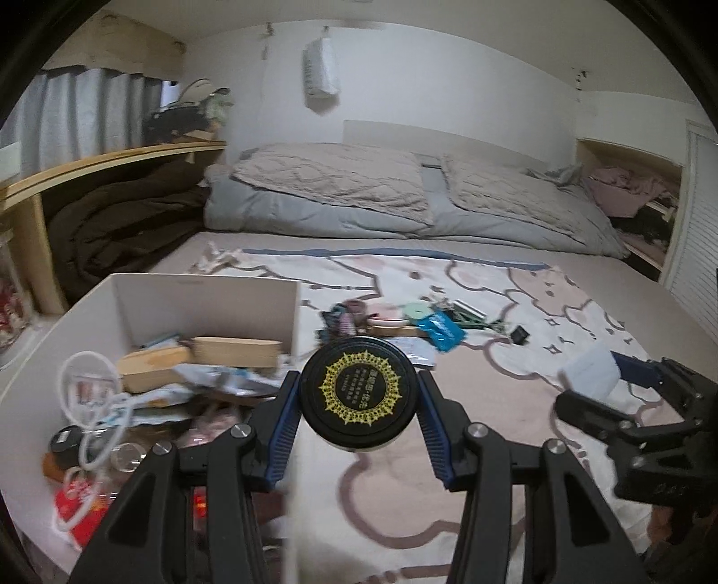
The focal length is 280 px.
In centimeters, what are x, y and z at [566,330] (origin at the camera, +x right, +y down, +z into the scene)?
(41.0, 4.6, 42.0)

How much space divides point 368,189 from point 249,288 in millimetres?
700

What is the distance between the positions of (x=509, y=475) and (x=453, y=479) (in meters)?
0.016

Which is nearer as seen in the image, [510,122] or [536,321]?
[536,321]

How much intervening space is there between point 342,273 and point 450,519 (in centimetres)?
46.8

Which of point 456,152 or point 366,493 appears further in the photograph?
point 456,152

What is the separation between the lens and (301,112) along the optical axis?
39.45 inches

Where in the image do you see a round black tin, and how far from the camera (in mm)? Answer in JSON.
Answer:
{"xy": [358, 392], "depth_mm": 102}

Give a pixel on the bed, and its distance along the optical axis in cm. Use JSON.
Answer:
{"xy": [546, 415], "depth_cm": 26.2}

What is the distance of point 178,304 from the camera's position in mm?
281

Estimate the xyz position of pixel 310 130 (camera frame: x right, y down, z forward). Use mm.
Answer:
(-206, -803, 1054)

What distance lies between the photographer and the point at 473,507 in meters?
0.047

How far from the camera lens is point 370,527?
0.169 meters

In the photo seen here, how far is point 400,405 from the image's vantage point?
0.323ft

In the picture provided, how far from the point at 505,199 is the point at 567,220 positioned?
342 millimetres

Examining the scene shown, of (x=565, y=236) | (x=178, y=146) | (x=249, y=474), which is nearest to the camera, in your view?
(x=249, y=474)

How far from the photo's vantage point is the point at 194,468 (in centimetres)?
6.1

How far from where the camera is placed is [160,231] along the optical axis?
54.6 centimetres

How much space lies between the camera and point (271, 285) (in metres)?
0.285
